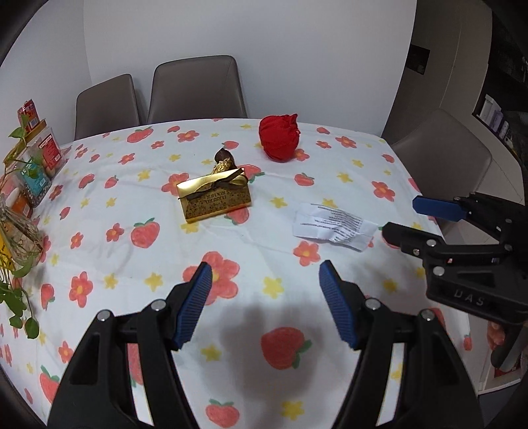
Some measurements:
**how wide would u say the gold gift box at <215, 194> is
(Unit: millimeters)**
57

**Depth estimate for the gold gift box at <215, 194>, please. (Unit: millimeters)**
272

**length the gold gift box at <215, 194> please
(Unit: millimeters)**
97

